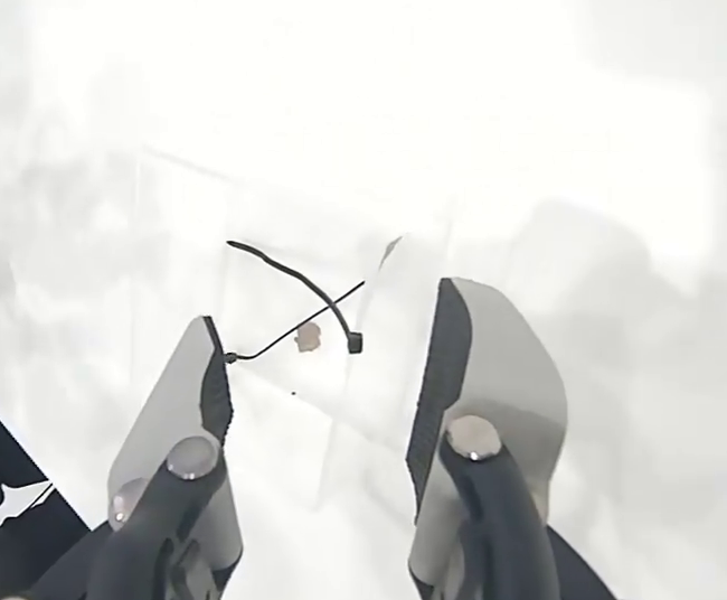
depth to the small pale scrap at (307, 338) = 0.20 m
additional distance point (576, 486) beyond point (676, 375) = 0.02 m
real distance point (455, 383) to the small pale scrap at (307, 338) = 0.12 m
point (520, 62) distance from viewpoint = 0.14 m
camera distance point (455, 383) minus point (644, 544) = -0.06 m
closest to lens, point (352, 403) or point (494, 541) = point (494, 541)
